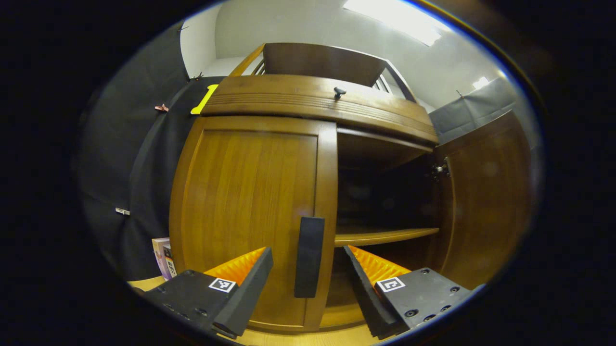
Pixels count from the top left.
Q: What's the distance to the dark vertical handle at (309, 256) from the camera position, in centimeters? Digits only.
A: 17.7
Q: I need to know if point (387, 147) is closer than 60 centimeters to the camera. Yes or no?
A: yes
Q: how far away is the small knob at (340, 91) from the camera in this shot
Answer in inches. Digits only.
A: 10.6
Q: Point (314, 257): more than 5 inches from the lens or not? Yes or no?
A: yes
